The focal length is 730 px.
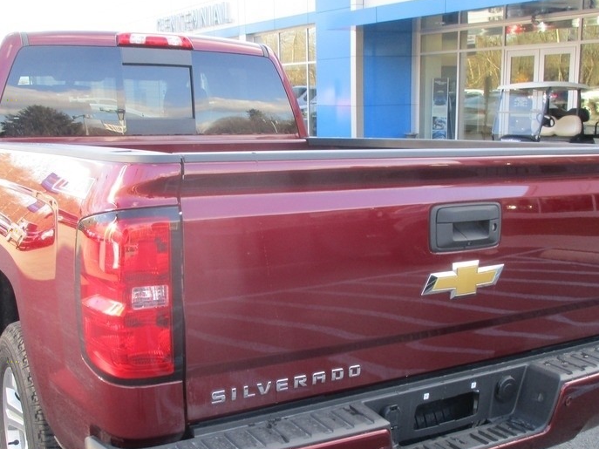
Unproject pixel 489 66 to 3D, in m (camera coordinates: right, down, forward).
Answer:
(4.63, -3.84, 18.23)

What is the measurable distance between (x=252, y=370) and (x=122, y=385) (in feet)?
1.28

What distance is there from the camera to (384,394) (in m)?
2.46

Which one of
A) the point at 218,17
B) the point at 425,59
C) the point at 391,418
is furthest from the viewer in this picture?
the point at 218,17

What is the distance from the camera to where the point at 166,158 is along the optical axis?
6.64ft

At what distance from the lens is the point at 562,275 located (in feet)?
9.12

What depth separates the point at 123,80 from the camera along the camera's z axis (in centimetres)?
419

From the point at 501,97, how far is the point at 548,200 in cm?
1260

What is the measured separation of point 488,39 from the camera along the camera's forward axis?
18.0m

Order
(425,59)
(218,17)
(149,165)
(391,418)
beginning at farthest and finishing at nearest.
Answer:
(218,17)
(425,59)
(391,418)
(149,165)

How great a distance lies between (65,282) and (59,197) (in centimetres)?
28

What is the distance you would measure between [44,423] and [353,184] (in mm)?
1356

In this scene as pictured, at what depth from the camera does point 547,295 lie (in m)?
2.77

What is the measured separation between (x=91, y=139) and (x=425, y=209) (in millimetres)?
2305

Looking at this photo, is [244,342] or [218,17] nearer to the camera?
[244,342]

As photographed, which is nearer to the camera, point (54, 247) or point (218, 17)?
point (54, 247)

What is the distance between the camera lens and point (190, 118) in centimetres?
439

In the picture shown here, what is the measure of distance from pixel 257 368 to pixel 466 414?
0.93 metres

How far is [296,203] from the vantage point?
222 cm

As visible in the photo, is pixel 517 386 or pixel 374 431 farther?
pixel 517 386

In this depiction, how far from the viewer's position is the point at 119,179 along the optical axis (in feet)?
6.60

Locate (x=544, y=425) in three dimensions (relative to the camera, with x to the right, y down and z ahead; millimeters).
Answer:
(884, 724, 2638)

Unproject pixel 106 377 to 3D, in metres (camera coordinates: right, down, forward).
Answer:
(-0.55, 0.43, 2.04)
